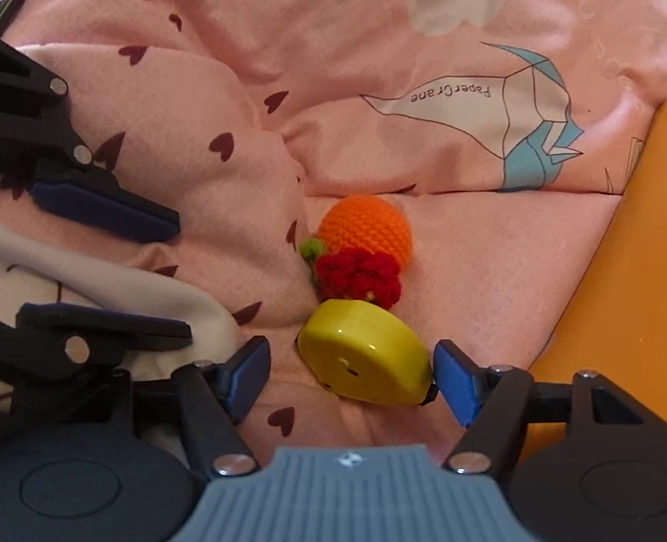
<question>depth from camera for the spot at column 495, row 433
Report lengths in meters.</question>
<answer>0.065 metres</answer>
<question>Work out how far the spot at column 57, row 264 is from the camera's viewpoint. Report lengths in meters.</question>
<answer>0.098 metres</answer>
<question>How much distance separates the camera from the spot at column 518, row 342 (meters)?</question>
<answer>0.173 metres</answer>
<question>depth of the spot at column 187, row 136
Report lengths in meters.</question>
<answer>0.132 metres</answer>
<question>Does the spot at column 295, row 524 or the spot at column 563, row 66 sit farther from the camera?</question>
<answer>the spot at column 563, row 66</answer>
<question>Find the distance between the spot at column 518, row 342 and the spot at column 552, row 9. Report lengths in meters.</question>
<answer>0.201 metres</answer>
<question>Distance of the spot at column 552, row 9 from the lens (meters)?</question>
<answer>0.183 metres</answer>
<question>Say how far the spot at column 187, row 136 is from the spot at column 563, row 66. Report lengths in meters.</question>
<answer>0.214 metres</answer>
